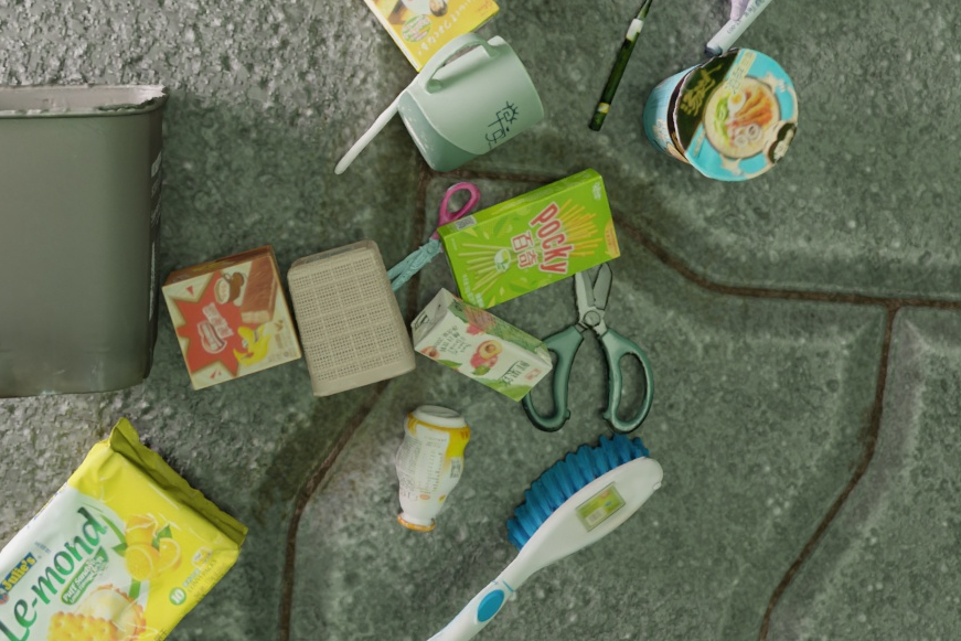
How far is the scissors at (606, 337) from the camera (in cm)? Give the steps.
Edges: (606, 263), (606, 422)
Physical span across the line of sight ~ 15.1 cm
Span in the image = 422 - 263 = 159 px
Focal length ~ 1010 px
Depth = focal length * physical span / span in the image = 1010 * 15.1 / 159 = 95.9 cm
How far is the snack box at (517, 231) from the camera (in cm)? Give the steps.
Edges: (452, 272), (610, 210)
Physical span across the line of sight ~ 15.5 cm
Span in the image = sqrt((610 - 452)**2 + (272 - 210)**2) = 170 px
Depth = focal length * physical span / span in the image = 1010 * 15.5 / 170 = 92.1 cm
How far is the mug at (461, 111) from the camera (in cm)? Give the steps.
Edges: (408, 131), (524, 65)
Physical span across the line of sight ~ 11.5 cm
Span in the image = sqrt((524 - 408)**2 + (131 - 65)**2) = 133 px
Depth = focal length * physical span / span in the image = 1010 * 11.5 / 133 = 87.3 cm
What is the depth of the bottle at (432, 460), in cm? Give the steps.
Edges: (444, 407), (413, 530)
Physical span across the line of sight ~ 11.6 cm
Span in the image = sqrt((444 - 413)**2 + (530 - 407)**2) = 127 px
Depth = focal length * physical span / span in the image = 1010 * 11.6 / 127 = 92.3 cm
